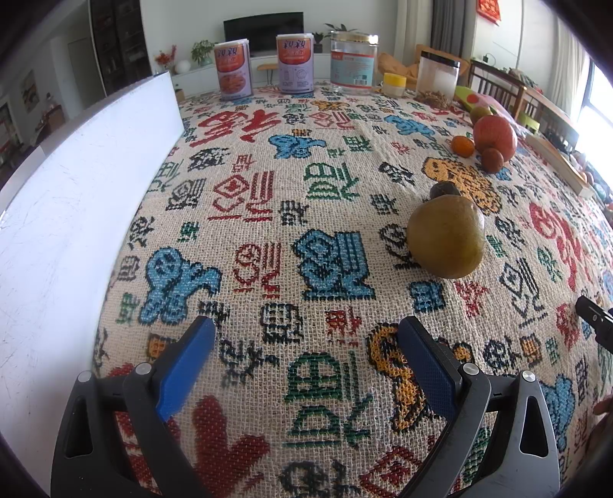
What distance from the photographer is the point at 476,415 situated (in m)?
0.042

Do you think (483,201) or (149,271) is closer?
(149,271)

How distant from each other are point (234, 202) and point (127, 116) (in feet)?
0.453

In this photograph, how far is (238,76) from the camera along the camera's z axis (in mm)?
322

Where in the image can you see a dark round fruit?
(444, 189)

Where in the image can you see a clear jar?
(353,63)

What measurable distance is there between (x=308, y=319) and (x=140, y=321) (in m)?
0.102

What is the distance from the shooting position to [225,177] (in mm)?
194

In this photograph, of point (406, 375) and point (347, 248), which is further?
point (347, 248)

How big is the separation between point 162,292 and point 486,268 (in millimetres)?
216

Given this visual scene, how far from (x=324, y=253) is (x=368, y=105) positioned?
309 millimetres

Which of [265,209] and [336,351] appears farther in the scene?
[265,209]

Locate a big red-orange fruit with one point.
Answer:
[495,135]

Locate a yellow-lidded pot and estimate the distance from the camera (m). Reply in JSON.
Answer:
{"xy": [394, 84], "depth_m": 0.343}

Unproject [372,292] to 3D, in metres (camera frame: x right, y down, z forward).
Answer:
(0.038, 0.021, 0.125)

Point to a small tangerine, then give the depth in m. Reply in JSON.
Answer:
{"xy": [463, 145], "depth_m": 0.214}

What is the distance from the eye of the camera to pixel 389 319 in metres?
0.115

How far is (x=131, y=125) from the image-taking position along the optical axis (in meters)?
0.151

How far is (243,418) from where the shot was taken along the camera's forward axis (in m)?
0.086

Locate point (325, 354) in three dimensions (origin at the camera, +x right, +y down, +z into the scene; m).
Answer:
(0.011, 0.048, 0.105)

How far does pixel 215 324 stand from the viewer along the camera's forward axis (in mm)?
115

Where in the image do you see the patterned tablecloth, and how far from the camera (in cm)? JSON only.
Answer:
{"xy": [290, 199], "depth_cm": 17.0}

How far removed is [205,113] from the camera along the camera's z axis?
1.042 ft
